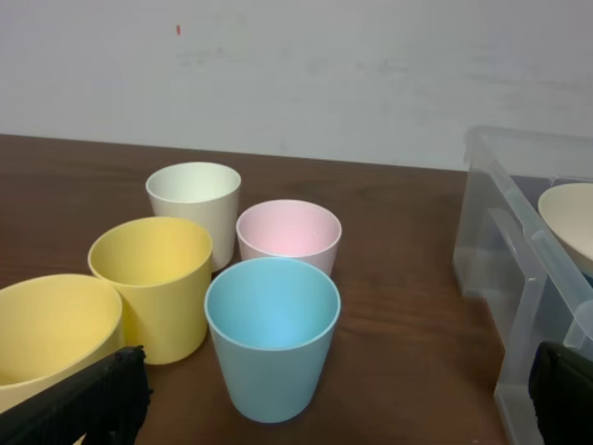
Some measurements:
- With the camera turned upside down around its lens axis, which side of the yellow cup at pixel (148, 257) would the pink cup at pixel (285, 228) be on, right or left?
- left
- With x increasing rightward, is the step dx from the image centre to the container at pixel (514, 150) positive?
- yes
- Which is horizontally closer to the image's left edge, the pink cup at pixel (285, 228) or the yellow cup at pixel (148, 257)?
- the yellow cup
